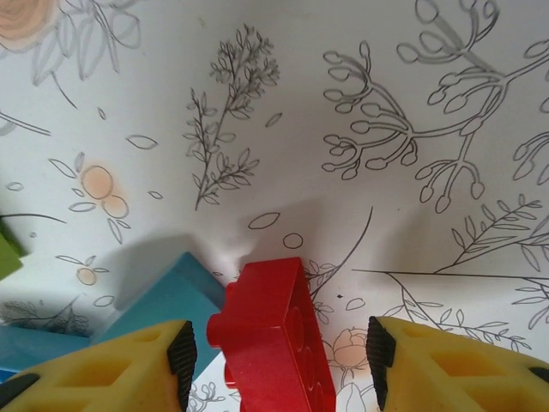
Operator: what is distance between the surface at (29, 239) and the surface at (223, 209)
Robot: 8.4 centimeters
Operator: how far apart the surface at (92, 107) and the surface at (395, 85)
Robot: 8.9 centimeters
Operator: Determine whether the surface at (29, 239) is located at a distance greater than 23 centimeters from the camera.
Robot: No
